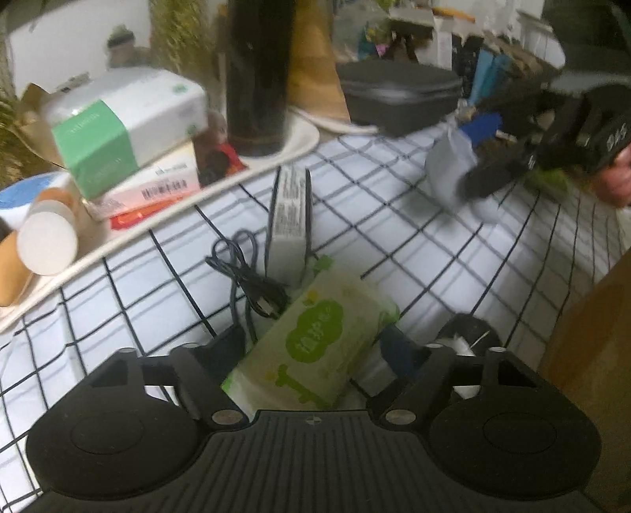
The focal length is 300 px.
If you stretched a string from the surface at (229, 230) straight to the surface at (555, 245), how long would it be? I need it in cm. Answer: ~36.1 cm
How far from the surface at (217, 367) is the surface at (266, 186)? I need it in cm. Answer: ~18.9 cm
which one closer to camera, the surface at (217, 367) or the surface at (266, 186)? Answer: The surface at (217, 367)
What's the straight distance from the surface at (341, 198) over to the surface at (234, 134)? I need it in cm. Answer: ~13.0 cm
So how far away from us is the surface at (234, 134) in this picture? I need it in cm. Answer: ~27.3 cm
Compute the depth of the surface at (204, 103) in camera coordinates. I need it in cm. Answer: ~21.4 cm
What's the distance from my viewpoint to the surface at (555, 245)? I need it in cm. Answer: ~26.2 cm
